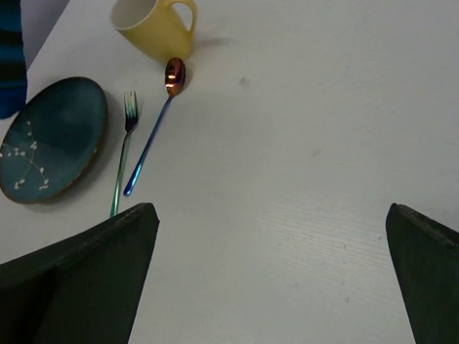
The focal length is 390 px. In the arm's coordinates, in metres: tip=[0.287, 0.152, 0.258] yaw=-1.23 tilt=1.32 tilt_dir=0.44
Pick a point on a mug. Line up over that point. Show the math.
Mug: at (151, 28)
Going straight down, the gripper lands at: (366, 287)
Gap right in the picture ~ -0.231 m
Gap up in the picture ~ 0.324 m
Picture right, in the arm's axes = (cos(yaw), sin(yaw)) = (cos(-1.23), sin(-1.23)) = (0.334, -0.942)
Picture up, in the arm's axes = (-sin(yaw), cos(yaw)) = (0.942, 0.334)
Move = gap right * picture right + gap up * picture up = -0.231 * (0.334, -0.942) + 0.324 * (0.942, 0.334) = (0.228, 0.326) m
New position = tip + move = (0.287, 0.152) + (0.228, 0.326) = (0.515, 0.478) m
Length of the move = sqrt(0.228**2 + 0.326**2) = 0.398 m
Already lined up (within 0.02 m)? 0.398 >= 0.02, so no
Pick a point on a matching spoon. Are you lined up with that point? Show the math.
Matching spoon: at (176, 67)
Going straight down, the gripper lands at: (366, 287)
Gap right in the picture ~ -0.230 m
Gap up in the picture ~ 0.303 m
Picture right, in the arm's axes = (cos(yaw), sin(yaw)) = (cos(-1.23), sin(-1.23)) = (0.334, -0.942)
Picture up, in the arm's axes = (-sin(yaw), cos(yaw)) = (0.942, 0.334)
Move = gap right * picture right + gap up * picture up = -0.230 * (0.334, -0.942) + 0.303 * (0.942, 0.334) = (0.209, 0.318) m
New position = tip + move = (0.287, 0.152) + (0.209, 0.318) = (0.496, 0.470) m
Length of the move = sqrt(0.209**2 + 0.318**2) = 0.381 m
Lined up (within 0.02 m)? 0.381 >= 0.02, so no
